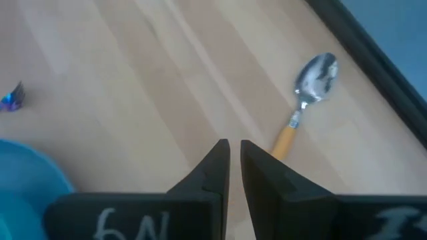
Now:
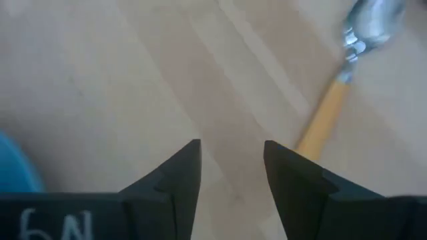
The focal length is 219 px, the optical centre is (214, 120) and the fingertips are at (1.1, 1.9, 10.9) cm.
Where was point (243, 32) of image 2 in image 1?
[221, 86]
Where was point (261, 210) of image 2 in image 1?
[234, 218]
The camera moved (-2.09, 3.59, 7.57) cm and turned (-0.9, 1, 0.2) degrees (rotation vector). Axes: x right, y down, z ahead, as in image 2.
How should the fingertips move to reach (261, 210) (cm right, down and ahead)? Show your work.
In image 1: (234, 218)
Lens distortion: small
Without the rotation = (234, 218) rotated by (0.9, -1, -0.2) degrees = (230, 214)
Shift in x = 230 - 261 = -31 px
Pixels from centre = 230 - 214 = 16 px
Depth = (focal length × move right - pixels from centre × move ahead) / shift = (219 × (-2.09) - 16 × 7.57) / (-31) = (-457.71 - 121.12) / (-31) = -578.83 / (-31) = 18.7 cm
Right of the camera = (x - centre x) × depth / focal length = (261 - 214) × 18.7 / 219 = 4.0 cm
Down from the camera = (y - centre y) × depth / focal length = (210 - 120) × 18.7 / 219 = 7.7 cm
Offset = (right, down, depth) - fingertips = (4.0, 7.7, 18.7) - (1.1, 1.9, 10.9) = (2.9, 5.8, 7.8) cm
Between the fingers? no
